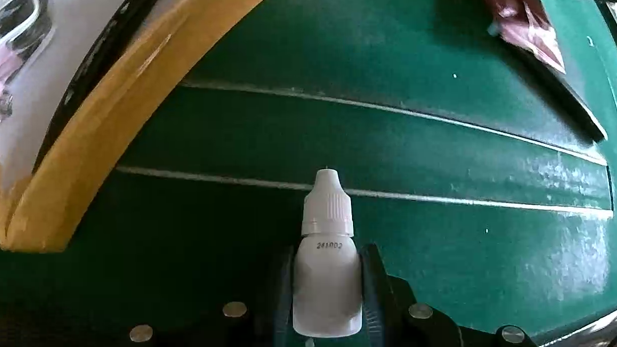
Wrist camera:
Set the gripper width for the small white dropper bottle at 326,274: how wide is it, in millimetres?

23 millimetres.

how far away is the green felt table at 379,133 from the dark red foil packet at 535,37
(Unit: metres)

0.154 metres.

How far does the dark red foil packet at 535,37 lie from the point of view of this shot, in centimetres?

17.1 centimetres.

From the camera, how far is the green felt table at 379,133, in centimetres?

15.0 centimetres.

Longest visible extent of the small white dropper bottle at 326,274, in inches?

2.6 inches.

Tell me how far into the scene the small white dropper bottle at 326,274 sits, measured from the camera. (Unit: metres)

0.106 metres.

